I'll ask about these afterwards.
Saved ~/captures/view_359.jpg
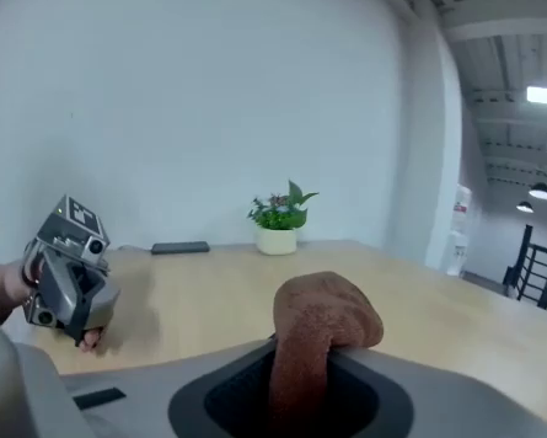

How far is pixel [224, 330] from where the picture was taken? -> approx. 22.6 centimetres
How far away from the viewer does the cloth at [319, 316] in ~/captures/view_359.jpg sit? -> approx. 8.4 centimetres
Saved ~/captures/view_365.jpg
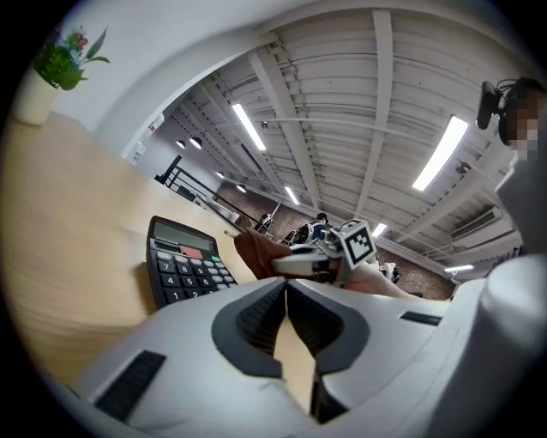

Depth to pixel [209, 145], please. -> approx. 503.4 centimetres
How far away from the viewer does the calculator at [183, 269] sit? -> approx. 12.7 centimetres
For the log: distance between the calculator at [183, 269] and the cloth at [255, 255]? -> approx. 12.1 centimetres
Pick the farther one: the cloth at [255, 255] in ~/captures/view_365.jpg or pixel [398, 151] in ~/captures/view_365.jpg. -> pixel [398, 151] in ~/captures/view_365.jpg
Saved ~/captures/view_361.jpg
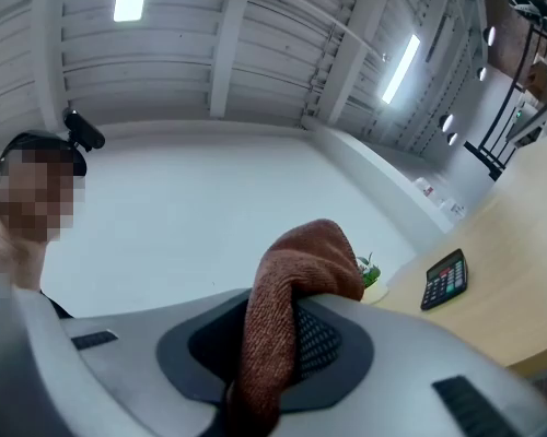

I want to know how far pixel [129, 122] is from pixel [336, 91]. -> approx. 247.5 centimetres
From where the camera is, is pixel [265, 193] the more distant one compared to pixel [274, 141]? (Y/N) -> N
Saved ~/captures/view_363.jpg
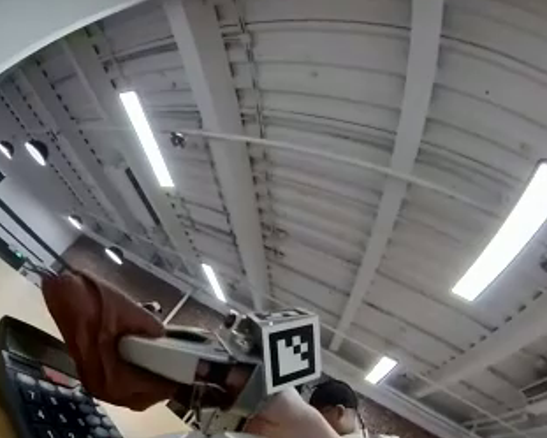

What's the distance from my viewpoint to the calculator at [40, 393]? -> approx. 11.0 centimetres
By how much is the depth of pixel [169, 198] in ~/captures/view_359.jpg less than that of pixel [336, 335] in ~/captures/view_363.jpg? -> 381.6 centimetres
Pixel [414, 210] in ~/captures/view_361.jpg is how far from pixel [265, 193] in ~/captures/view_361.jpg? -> approx. 135.3 centimetres
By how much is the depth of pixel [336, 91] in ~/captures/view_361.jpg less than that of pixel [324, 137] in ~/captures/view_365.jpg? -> 43.8 centimetres
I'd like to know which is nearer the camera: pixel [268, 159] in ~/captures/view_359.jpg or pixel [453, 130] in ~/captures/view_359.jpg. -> pixel [268, 159] in ~/captures/view_359.jpg
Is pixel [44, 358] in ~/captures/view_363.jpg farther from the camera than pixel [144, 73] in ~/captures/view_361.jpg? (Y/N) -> N
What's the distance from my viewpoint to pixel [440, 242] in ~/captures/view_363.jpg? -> approx. 247.6 centimetres
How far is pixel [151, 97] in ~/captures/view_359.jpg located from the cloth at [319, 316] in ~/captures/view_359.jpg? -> approx. 68.8 centimetres
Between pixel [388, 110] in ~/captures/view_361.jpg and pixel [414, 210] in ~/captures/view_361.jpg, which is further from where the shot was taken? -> pixel [388, 110] in ~/captures/view_361.jpg
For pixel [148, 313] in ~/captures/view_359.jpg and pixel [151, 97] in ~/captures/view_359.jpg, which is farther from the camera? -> pixel [151, 97] in ~/captures/view_359.jpg
